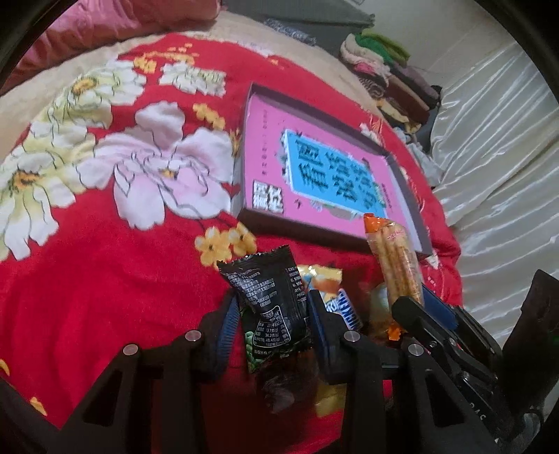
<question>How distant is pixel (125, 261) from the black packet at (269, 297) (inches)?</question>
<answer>3.8 inches</answer>
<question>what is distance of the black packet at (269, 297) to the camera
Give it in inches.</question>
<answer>4.0 inches</answer>
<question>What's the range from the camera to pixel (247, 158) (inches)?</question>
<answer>8.3 inches</answer>
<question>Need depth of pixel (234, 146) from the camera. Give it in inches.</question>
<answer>7.9 inches</answer>
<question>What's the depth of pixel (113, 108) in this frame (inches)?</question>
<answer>5.5 inches</answer>
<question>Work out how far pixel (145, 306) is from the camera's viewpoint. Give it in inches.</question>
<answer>4.4 inches</answer>
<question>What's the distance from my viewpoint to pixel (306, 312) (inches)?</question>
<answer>4.3 inches</answer>
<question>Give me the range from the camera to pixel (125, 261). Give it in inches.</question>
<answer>4.6 inches</answer>
